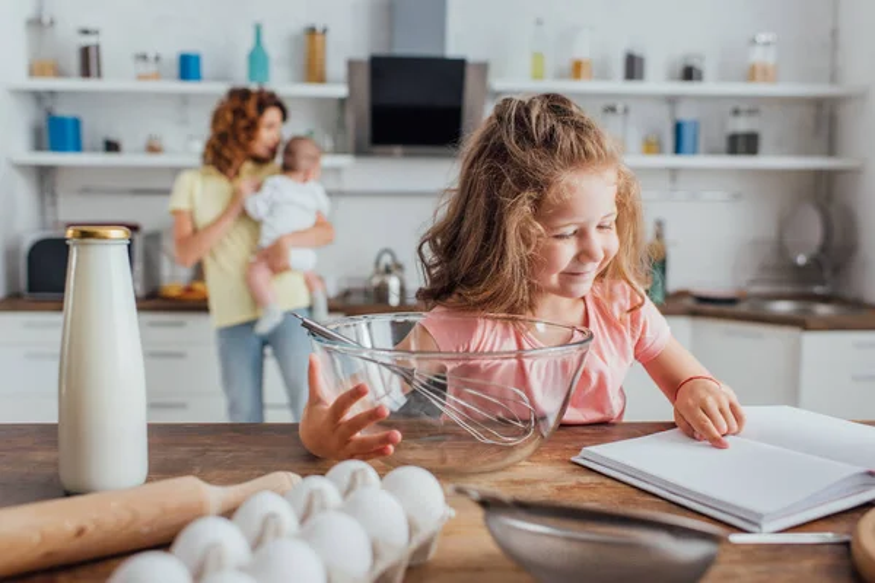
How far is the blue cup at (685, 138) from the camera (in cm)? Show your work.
Edge pixels: (686, 118), (686, 154)
Physical span ≈ 15.3 cm
Span in the image = 154 - 118 = 36 px
Focal length ≈ 830 px
Distance = focal length · physical span / span in the image = 830 · 15.3 / 36 = 352.8 cm
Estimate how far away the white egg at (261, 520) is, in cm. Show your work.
Edge pixels: (246, 539), (292, 507)
Physical span ≈ 3.9 cm
Span in the image = √((292 - 246)² + (539 - 507)²) = 56 px
Distance = focal length · physical span / span in the image = 830 · 3.9 / 56 = 57.8 cm
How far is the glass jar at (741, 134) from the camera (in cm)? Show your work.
Edge pixels: (743, 107), (743, 155)
Physical span ≈ 20.1 cm
Span in the image = 155 - 107 = 48 px
Distance = focal length · physical span / span in the image = 830 · 20.1 / 48 = 347.6 cm
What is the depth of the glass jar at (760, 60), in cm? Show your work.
Edge pixels: (763, 32), (761, 82)
Physical span ≈ 21.1 cm
Span in the image = √((763 - 761)² + (82 - 32)²) = 50 px
Distance = focal length · physical span / span in the image = 830 · 21.1 / 50 = 350.3 cm
